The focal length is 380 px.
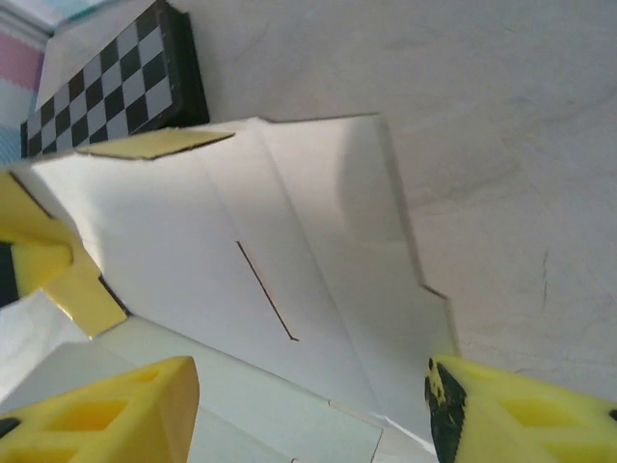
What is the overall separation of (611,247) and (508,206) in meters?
0.068

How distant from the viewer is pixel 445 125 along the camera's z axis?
1.047 feet

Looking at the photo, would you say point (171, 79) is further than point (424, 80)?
Yes

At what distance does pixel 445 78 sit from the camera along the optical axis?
0.325m

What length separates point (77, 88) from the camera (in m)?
0.555

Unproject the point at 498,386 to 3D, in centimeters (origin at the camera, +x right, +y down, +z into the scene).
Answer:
(3.8, 3.0, 7.3)

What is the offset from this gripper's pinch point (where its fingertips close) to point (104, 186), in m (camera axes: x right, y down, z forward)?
(-0.092, -0.056, 0.078)

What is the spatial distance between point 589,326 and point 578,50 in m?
0.200

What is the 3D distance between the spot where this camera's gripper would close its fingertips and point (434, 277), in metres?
0.238

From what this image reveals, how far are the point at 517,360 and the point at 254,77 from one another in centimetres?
38.2

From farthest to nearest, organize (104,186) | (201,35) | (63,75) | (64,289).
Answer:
(63,75), (201,35), (64,289), (104,186)

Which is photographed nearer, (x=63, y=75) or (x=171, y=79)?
(x=171, y=79)

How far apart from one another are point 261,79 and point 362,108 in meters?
0.137

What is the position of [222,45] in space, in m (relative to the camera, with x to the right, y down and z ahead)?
(-0.103, -0.235, 0.472)

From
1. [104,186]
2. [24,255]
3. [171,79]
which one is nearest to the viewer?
[104,186]

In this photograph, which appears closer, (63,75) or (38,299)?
(38,299)

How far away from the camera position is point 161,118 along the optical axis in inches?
17.58

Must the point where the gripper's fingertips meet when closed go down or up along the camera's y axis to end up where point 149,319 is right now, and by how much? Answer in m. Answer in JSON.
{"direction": "down", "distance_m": 0.026}

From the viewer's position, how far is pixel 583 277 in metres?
0.257

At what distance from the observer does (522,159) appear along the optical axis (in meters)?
0.287

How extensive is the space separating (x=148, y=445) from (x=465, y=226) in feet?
0.929

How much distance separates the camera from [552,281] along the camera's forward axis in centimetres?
26.6

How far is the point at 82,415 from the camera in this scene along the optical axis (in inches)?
2.80

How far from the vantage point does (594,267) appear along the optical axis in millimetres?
255

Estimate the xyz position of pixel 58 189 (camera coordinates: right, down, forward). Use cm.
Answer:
(-13.3, -2.3, 20.3)

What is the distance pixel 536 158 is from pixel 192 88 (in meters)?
0.375

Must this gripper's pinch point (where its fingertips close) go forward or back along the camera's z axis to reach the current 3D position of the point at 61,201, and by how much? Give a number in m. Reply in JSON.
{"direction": "forward", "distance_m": 0.121}
